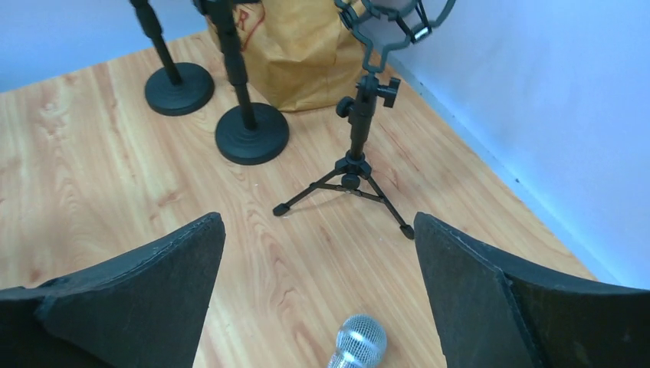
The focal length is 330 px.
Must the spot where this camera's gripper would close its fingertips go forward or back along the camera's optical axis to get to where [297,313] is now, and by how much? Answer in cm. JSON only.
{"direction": "forward", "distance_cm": 22.3}

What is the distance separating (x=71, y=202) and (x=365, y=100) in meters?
0.411

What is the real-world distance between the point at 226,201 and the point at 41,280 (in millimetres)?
229

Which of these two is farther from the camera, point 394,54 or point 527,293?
point 394,54

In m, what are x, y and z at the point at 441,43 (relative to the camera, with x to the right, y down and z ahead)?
(0.183, -0.211, 0.497)

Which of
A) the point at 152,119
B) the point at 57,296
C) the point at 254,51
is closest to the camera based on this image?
the point at 57,296

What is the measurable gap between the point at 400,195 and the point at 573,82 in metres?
0.232

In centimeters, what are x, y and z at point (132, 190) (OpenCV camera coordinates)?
(-25.9, 1.1, 44.6)

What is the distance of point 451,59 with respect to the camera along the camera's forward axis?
49.5cm

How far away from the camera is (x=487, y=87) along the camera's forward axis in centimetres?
46.0

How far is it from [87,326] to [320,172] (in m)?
0.410

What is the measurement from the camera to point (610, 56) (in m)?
0.320

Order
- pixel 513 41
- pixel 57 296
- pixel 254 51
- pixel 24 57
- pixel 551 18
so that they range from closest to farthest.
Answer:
pixel 57 296
pixel 551 18
pixel 513 41
pixel 254 51
pixel 24 57

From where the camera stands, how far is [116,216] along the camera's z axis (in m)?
0.427

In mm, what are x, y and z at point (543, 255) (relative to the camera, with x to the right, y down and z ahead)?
(281, 93, 412)

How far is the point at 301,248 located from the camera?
410mm

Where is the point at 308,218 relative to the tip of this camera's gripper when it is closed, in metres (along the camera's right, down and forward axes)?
(-0.011, 0.030, 0.282)

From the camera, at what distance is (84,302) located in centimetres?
6.1

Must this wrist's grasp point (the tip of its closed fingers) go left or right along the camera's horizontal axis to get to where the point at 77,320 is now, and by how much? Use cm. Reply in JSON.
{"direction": "left", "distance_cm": 3.8}

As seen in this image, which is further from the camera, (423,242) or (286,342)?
(286,342)

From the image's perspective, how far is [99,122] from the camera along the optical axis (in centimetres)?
50.5

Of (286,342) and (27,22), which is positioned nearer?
(286,342)

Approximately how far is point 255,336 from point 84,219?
0.272 metres

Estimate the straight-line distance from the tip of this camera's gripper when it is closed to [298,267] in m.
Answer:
0.264

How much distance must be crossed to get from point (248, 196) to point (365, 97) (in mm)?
225

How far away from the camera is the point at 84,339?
0.061 meters

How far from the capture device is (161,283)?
0.090 metres
